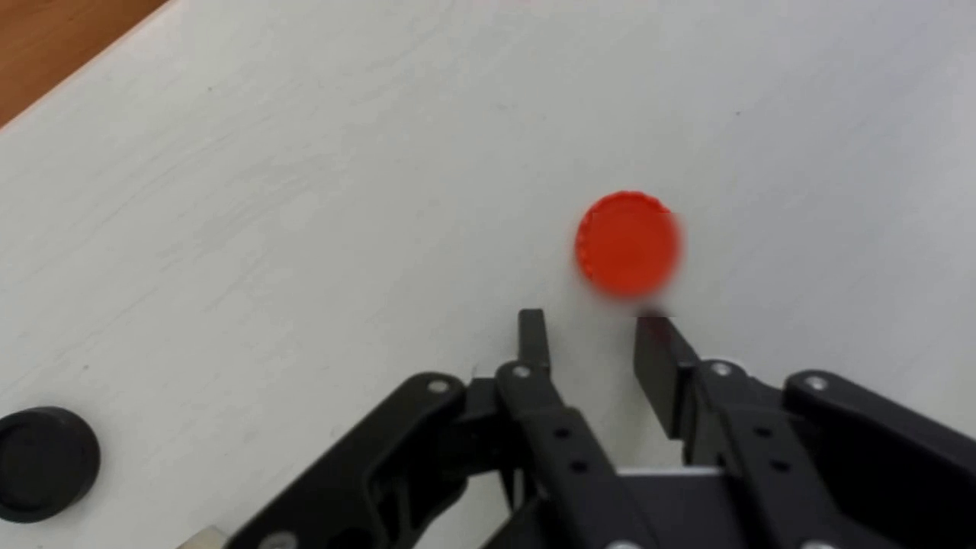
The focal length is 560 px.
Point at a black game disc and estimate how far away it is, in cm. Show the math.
Location: (46, 463)
Edge pixels: (49, 407), (49, 517)
Apparent span = 517 - 407 = 110 px
Actual span ~ 3.0 cm
Distance from the camera = focal length * actual span / apparent span = 560 * 3.0 / 110 = 15.3 cm
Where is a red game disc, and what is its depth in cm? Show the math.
Location: (627, 243)
Edge pixels: (614, 298), (641, 192)
Apparent span = sqrt((641 - 614)**2 + (298 - 192)**2) = 109 px
Actual span ~ 3.3 cm
Distance from the camera = focal length * actual span / apparent span = 560 * 3.3 / 109 = 17.0 cm
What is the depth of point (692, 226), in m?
0.176
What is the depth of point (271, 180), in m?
0.169
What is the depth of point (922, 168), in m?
0.180
